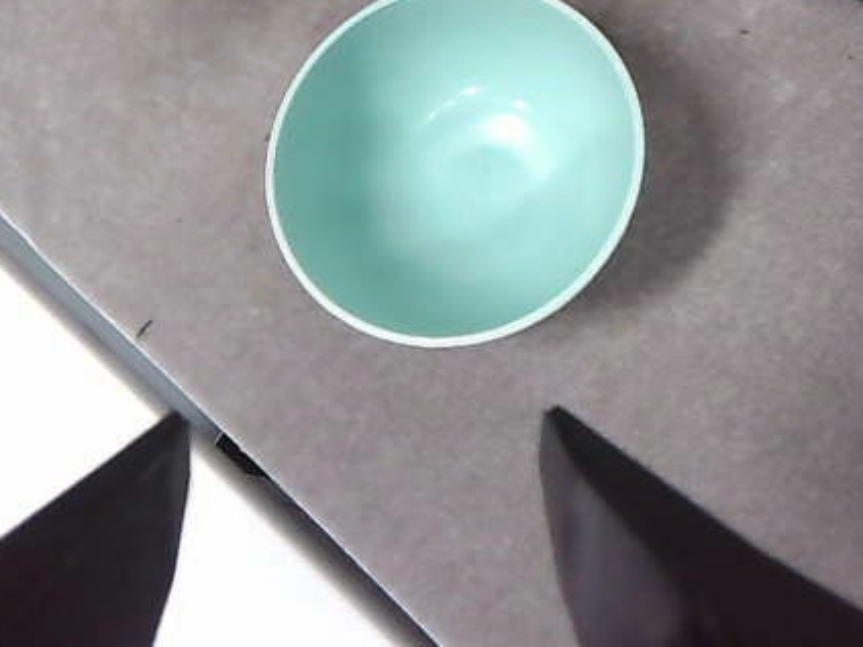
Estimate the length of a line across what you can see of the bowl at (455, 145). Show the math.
Actual size ≈ 12.3 cm
Opposite edges: (268, 162), (641, 162)
Apparent size = 641 - 268 = 373 px
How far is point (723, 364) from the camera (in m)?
0.295
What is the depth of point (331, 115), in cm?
33.0
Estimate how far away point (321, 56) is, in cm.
32.0
